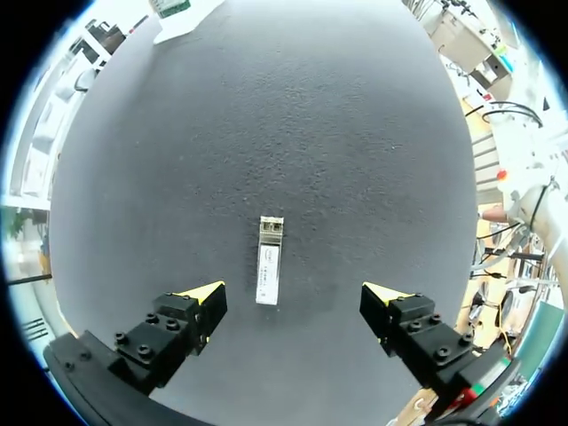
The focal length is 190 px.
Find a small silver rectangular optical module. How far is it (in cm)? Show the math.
Position in the image: (271, 232)
Opposite edges: (257, 260), (279, 261)
Size in pixels = sqrt((279 - 257)^2 + (261 - 260)^2) = 22 px
Real size ≈ 1.3 cm
Distance = focal length * real size / size in pixels = 190 * 1.3 / 22 = 11.2 cm
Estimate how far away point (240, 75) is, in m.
0.125
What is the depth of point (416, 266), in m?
0.118
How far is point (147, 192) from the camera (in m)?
0.116
